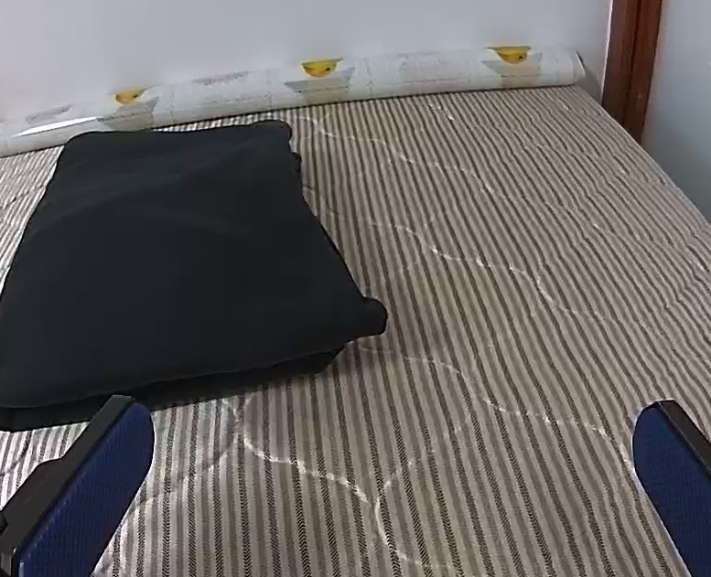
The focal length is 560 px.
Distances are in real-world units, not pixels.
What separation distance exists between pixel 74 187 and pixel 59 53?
0.31m

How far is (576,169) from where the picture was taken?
1.761ft

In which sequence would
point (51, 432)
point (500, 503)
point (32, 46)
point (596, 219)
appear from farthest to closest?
point (32, 46)
point (596, 219)
point (51, 432)
point (500, 503)

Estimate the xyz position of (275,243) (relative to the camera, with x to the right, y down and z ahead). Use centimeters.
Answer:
(-5.2, -2.9, 36.4)

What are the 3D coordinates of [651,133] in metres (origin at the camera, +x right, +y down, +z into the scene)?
(0.428, -0.220, 0.714)

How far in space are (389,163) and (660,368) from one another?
0.33 m

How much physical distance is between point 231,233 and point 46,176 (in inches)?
15.15

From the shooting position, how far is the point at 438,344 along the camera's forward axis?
38.8cm

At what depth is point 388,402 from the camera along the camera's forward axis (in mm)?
356

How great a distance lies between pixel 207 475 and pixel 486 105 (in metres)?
0.53

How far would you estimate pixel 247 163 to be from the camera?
43.4cm

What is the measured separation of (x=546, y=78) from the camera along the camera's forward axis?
0.66m

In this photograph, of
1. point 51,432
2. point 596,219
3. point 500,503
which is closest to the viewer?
point 500,503

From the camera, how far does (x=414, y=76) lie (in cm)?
65.5

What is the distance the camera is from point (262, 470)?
0.32 meters

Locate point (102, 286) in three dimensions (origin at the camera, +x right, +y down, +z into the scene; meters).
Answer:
(-0.168, 0.001, 0.348)

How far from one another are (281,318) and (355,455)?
3.66 inches

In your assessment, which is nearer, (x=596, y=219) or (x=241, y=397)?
(x=241, y=397)

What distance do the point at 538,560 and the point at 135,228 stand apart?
1.105 feet

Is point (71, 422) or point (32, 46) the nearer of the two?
point (71, 422)

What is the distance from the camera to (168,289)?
0.34 metres

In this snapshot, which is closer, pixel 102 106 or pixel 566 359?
pixel 566 359

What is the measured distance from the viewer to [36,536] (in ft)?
0.23
